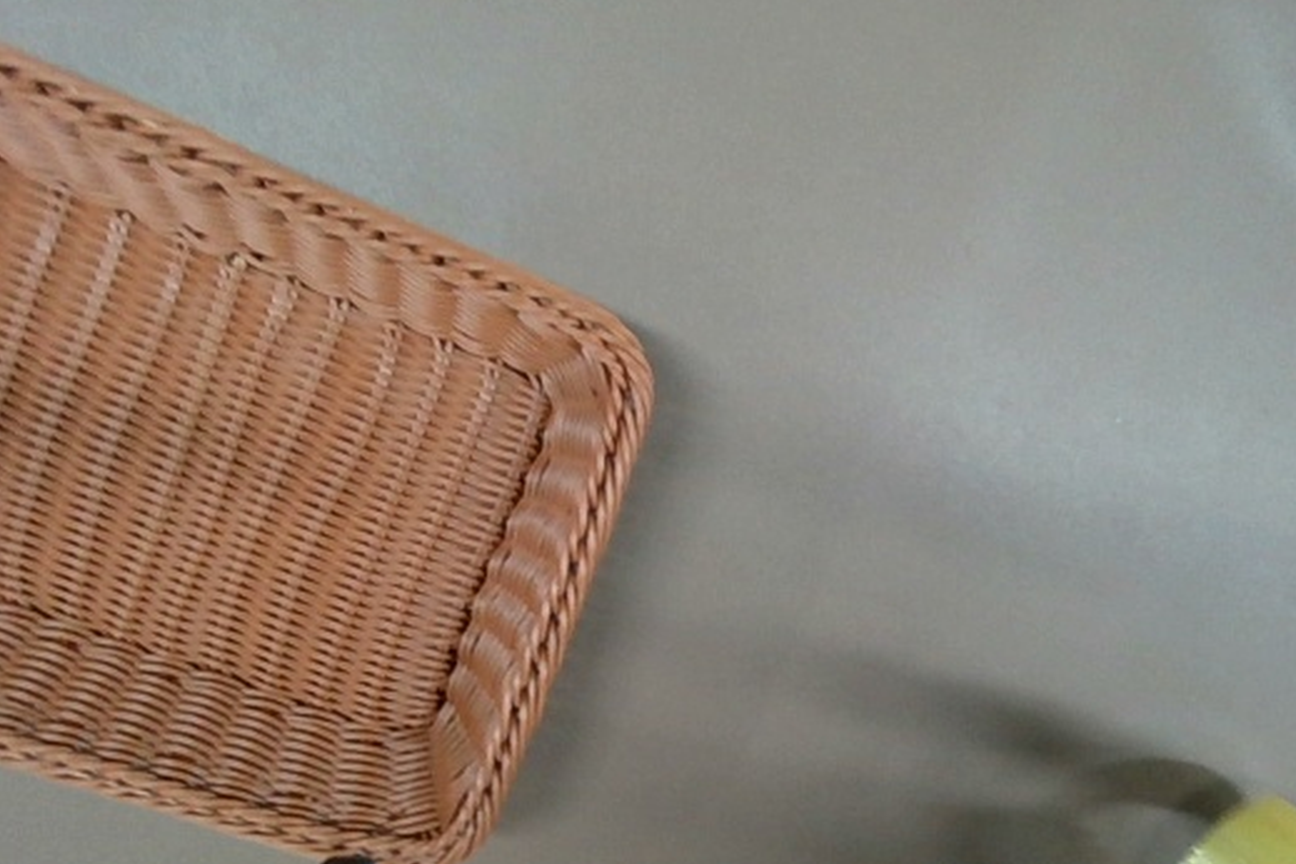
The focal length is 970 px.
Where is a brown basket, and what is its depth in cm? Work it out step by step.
Location: (275, 460)
Edges: (69, 780), (298, 177)
Span in pixels = √((298 - 69)² + (780 - 177)²) = 645 px
Physical span ≈ 24.5 cm
Distance from the camera = focal length · physical span / span in pixels = 970 · 24.5 / 645 = 36.8 cm
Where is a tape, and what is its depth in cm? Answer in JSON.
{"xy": [1274, 860], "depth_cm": 44.4}
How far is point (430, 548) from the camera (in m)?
0.424
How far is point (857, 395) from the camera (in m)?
0.445
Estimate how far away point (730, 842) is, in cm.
48.8
